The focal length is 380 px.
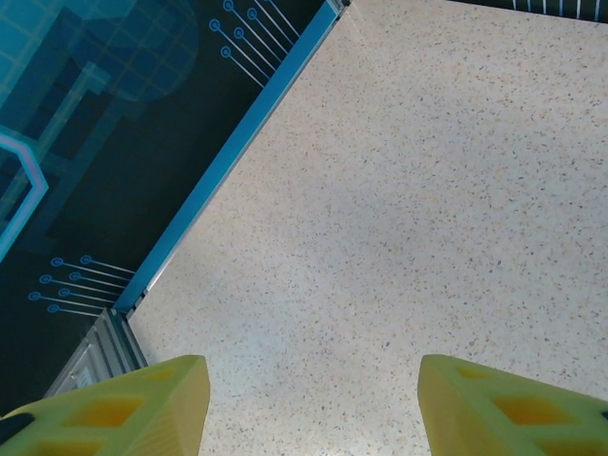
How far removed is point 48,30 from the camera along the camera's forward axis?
1.575 feet

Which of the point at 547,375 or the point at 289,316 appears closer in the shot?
the point at 547,375

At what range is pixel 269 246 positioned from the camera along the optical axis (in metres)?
0.550

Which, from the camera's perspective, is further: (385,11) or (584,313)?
(385,11)

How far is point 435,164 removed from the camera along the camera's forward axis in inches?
17.59

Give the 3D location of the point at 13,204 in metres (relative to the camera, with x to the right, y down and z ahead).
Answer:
(-0.425, -0.034, 0.554)

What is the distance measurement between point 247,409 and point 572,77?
20.90 inches

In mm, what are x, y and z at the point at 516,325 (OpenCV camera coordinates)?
(197, 90, 348)

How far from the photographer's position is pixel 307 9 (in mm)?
672

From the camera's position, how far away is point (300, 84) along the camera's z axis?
63.0 cm

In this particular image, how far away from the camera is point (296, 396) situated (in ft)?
1.472

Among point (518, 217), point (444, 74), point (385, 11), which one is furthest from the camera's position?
point (385, 11)

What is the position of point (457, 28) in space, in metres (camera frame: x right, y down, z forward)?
(0.200, -0.260, 0.492)

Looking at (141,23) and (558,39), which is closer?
(558,39)

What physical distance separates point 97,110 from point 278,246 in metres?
0.333

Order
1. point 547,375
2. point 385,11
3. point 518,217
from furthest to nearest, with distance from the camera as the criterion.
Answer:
1. point 385,11
2. point 518,217
3. point 547,375

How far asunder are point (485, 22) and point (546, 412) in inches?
20.90

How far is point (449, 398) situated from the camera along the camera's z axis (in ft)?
0.241

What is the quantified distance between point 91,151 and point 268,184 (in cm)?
27.5

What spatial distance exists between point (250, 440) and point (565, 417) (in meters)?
0.475

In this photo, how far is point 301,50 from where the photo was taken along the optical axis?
2.208ft

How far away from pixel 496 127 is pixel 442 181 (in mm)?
82

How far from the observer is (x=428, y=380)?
0.281 ft
